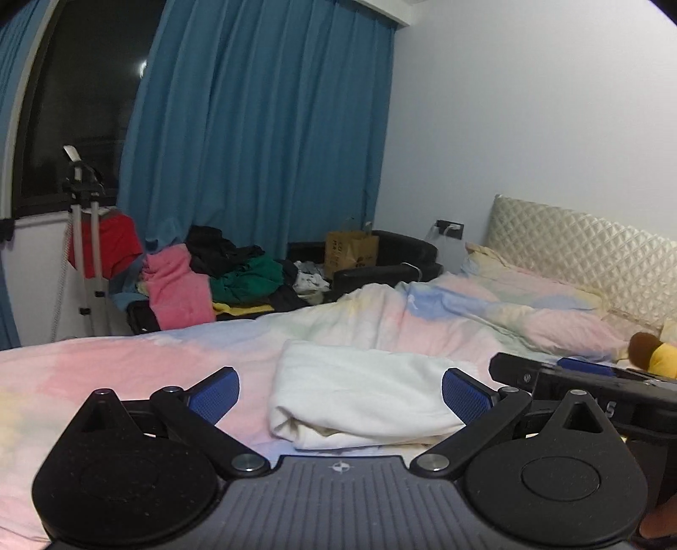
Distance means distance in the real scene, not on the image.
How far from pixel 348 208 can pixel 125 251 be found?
1.333 metres

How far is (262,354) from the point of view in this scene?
63.8cm

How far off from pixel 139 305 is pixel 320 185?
3.913 feet

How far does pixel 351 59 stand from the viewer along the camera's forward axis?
5.173ft

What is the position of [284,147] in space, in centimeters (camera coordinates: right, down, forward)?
(-31.4, -80.7, 157.6)

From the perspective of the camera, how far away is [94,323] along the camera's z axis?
41.63 inches

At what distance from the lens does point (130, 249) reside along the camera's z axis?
1064mm

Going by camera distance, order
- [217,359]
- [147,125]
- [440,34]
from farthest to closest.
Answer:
[440,34] → [147,125] → [217,359]

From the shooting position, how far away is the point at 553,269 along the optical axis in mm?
1078

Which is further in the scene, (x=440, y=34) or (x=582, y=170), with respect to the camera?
(x=440, y=34)

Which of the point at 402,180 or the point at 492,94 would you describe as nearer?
the point at 492,94

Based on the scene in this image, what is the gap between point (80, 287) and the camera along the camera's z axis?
0.902 m

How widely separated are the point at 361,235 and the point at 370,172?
484mm

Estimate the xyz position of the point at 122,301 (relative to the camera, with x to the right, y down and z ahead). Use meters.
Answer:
(-0.941, 0.026, 1.110)

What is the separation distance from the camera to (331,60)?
1.517 meters

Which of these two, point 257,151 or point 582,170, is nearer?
point 582,170

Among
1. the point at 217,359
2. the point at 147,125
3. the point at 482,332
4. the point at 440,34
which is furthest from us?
the point at 440,34

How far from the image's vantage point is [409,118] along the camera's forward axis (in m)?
1.723

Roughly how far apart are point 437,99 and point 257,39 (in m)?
1.088

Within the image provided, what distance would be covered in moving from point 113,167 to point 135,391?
1422mm

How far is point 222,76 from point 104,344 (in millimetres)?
1426

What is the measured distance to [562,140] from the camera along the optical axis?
1.018 metres

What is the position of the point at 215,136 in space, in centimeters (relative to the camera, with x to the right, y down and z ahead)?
(-64.5, -80.9, 136.3)
